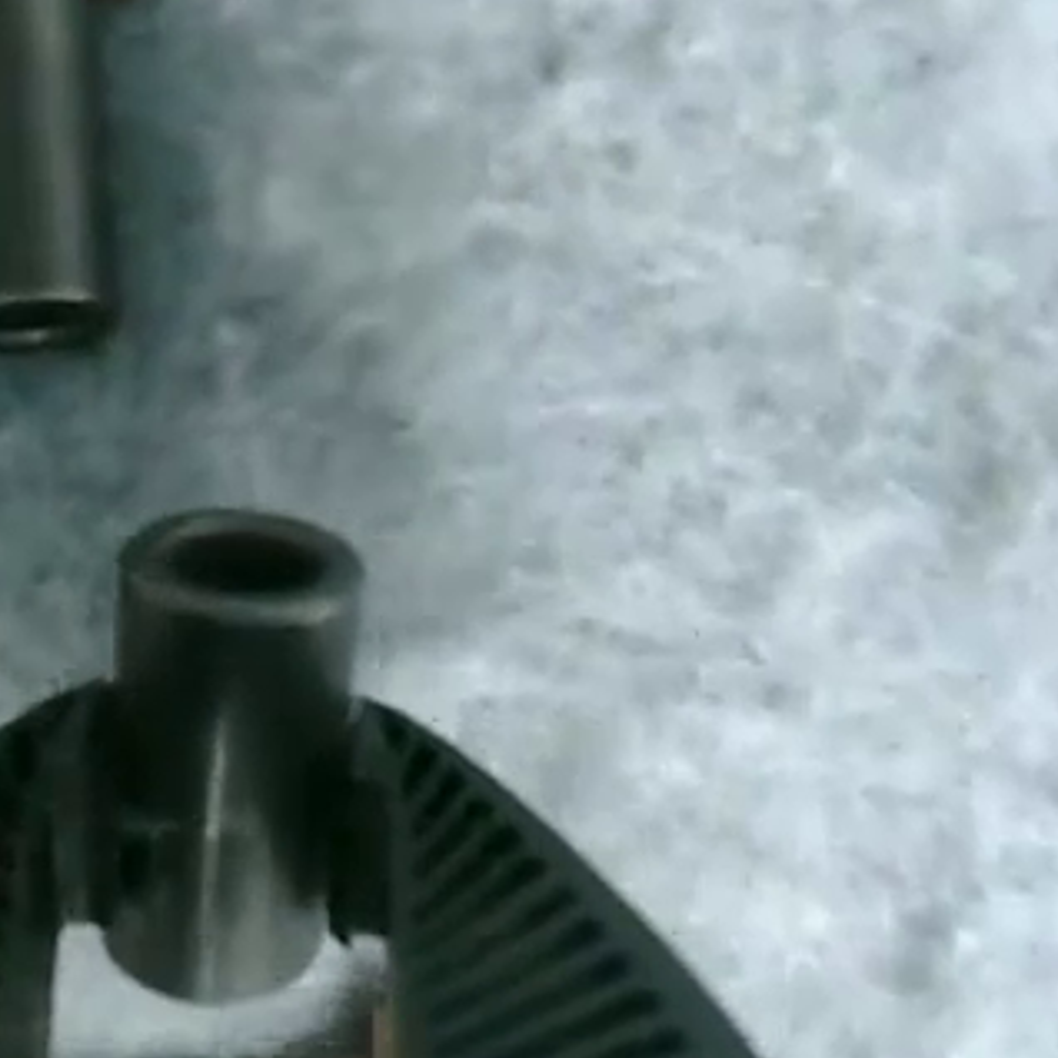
Length of the black sleeve (longest side) in centimeters? Leave out the unit. Answer: 4
need width of the black sleeve
(in centimeters) Leave out the unit. Answer: 2
